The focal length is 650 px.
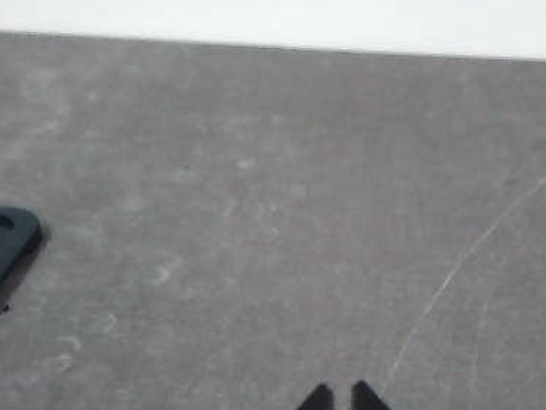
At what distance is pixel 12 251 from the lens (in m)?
0.356

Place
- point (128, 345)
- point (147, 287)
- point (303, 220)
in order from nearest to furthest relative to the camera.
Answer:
point (128, 345), point (147, 287), point (303, 220)

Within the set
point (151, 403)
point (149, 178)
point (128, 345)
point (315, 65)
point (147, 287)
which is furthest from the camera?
point (315, 65)

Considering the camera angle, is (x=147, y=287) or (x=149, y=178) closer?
(x=147, y=287)

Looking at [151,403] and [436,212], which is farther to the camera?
[436,212]

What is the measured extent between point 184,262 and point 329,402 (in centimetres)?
25.9

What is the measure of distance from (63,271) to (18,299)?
0.028 metres

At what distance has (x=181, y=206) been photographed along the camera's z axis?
41.6 centimetres

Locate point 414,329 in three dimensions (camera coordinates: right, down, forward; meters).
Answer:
(0.070, 0.061, 0.313)

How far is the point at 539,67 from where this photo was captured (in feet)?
2.218

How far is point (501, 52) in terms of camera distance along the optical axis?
2.233 feet

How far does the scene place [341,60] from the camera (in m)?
0.681

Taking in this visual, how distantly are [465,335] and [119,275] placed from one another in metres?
0.181

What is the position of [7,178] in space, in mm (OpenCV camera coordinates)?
(-169, -16, 442)

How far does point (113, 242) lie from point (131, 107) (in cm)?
20.3

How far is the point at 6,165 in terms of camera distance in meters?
0.459

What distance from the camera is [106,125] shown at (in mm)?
521

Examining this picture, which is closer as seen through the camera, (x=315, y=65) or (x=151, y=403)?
(x=151, y=403)

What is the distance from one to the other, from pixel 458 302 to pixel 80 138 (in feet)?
1.000

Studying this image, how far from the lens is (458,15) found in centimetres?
66.8

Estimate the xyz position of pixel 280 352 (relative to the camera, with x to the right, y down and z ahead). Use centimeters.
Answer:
(0.3, 6.9, 30.1)

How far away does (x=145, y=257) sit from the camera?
367mm

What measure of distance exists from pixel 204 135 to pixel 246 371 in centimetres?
25.6
